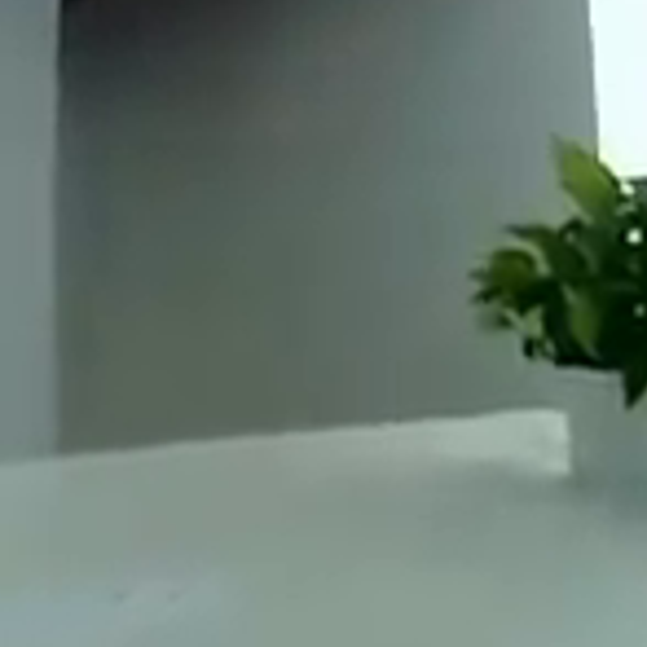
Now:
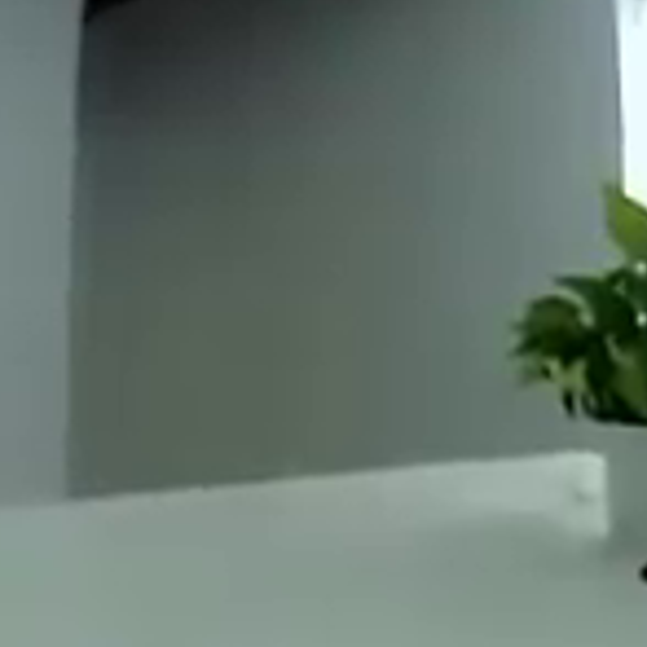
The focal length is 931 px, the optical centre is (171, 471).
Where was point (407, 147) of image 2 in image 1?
[383, 117]
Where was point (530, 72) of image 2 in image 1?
[502, 40]
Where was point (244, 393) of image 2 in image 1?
[230, 364]
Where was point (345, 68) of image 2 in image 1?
[321, 41]
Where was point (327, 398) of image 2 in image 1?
[312, 366]
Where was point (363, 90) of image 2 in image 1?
[339, 62]
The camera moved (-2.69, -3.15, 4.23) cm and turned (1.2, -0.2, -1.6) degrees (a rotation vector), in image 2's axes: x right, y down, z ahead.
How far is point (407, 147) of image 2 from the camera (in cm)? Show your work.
Match in image 1: (383, 117)
Lens distortion: too large to triangulate
Depth by eye ≈ 265.8 cm
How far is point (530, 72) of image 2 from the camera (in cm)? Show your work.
Match in image 1: (502, 40)
Lens distortion: too large to triangulate
Depth by eye ≈ 232.2 cm
